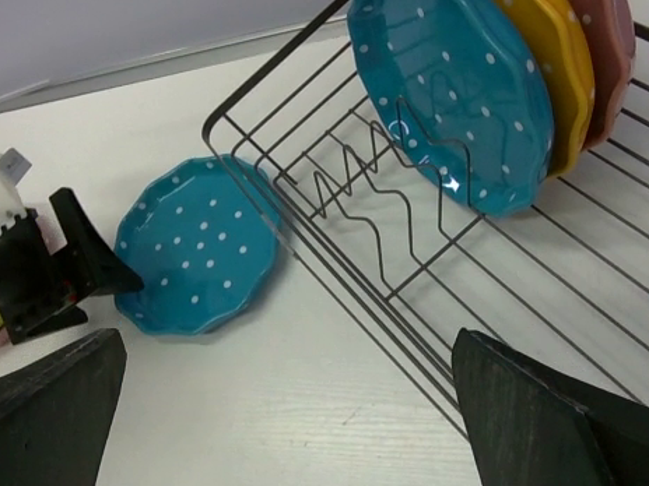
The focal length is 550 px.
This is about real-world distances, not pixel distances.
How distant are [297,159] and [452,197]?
0.533ft

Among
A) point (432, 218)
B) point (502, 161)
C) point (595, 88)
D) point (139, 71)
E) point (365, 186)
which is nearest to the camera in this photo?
point (595, 88)

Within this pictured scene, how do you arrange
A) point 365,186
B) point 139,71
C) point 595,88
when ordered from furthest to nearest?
1. point 139,71
2. point 365,186
3. point 595,88

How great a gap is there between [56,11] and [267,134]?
33.7cm

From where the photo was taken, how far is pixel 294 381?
1.491 ft

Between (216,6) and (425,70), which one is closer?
(425,70)

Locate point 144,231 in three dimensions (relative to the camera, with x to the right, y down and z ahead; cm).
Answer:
(-19.2, -1.3, 57.7)

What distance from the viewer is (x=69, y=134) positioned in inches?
28.18

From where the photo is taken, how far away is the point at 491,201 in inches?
16.77

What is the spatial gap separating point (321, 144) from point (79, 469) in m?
0.465

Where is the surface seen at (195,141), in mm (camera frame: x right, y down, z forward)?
(-147, -115, 621)

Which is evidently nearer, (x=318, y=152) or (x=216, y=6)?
(x=318, y=152)

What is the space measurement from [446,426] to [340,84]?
1.114 feet

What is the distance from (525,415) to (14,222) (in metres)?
0.462

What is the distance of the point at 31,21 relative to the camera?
2.268 feet

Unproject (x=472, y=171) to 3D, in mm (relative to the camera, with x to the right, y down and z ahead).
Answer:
(112, -55, 431)

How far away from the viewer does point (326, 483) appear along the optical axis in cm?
40.9

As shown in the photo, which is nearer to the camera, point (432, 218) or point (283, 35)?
point (432, 218)

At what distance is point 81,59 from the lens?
0.753 m

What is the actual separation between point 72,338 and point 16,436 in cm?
52.3

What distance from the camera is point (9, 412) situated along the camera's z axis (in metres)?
0.087

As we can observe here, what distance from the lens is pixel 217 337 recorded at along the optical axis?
0.499 metres

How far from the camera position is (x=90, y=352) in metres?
0.122
